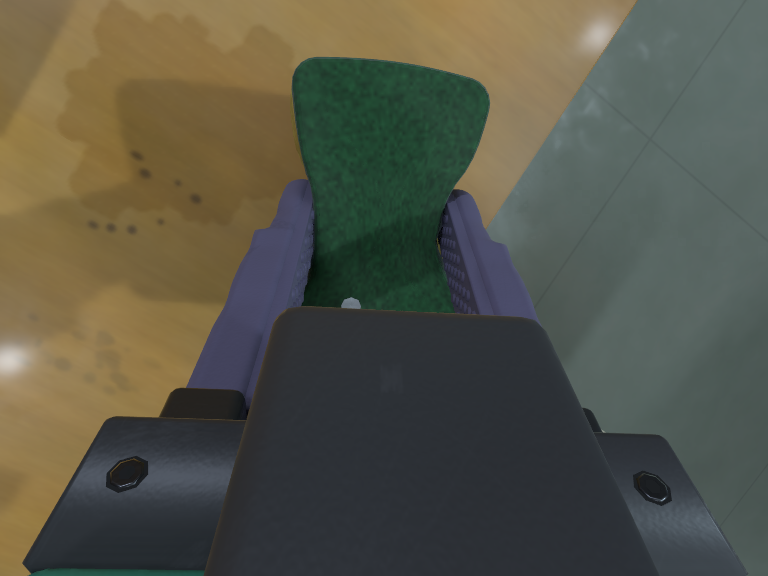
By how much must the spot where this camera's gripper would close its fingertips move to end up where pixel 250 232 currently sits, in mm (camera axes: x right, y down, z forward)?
(-63, 3, 55)

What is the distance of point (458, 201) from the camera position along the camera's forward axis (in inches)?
6.01

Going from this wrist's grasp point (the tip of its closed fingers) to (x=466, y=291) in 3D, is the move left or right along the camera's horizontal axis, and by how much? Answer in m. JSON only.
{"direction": "right", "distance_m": 0.023}

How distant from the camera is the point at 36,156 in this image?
200 mm

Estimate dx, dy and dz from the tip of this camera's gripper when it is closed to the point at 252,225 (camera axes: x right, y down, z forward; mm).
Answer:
(-62, 0, 55)

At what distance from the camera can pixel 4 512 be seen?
0.230 meters

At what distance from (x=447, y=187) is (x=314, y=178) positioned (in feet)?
0.143

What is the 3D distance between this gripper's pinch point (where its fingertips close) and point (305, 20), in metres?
0.105

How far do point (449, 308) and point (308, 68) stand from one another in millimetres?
89

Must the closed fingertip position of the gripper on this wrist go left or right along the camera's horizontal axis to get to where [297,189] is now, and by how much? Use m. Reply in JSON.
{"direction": "left", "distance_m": 0.027}

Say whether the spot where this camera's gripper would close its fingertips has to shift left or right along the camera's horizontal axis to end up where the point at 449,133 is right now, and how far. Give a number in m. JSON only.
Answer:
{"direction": "right", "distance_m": 0.023}

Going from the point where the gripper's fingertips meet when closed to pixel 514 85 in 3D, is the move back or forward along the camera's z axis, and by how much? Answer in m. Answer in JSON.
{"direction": "forward", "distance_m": 0.061}

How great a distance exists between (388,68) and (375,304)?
75mm

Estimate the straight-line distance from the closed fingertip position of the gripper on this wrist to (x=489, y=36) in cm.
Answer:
11.9

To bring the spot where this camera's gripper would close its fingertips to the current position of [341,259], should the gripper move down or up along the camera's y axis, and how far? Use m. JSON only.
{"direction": "down", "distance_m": 0.021}

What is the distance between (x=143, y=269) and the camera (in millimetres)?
217

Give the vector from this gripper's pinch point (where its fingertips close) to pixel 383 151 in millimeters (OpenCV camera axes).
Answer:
(2, -14, -21)

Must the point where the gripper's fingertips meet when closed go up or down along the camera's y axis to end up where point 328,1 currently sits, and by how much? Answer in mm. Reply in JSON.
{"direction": "up", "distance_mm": 100}

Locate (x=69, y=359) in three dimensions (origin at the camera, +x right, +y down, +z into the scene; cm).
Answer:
(-15.2, 3.5, 22.0)

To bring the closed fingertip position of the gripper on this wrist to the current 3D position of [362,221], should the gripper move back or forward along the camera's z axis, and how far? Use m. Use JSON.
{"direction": "back", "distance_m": 0.019}
